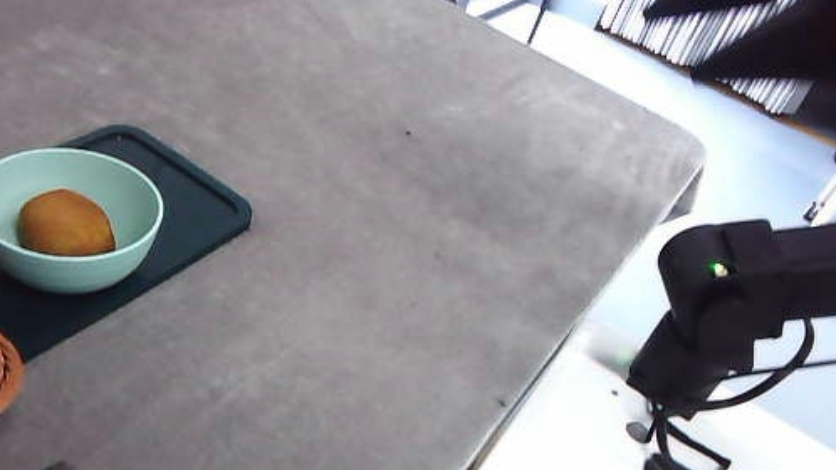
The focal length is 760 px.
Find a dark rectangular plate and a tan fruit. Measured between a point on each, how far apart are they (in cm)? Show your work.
Dark rectangular plate: pixel (197, 202), depth ≈ 63.8 cm
Tan fruit: pixel (67, 222), depth ≈ 51.4 cm
Difference in the image plane ≈ 6.6 cm
Depth difference = 63.8 - 51.4 = 12.4 cm
Distance = √(difference in the image plane² + depth difference²) = √(6.6² + 12.4²) = 14.0 cm
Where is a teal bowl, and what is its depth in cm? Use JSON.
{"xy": [84, 271], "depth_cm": 50.3}
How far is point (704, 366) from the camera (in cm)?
55.6
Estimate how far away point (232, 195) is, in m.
0.65
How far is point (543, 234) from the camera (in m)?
0.74
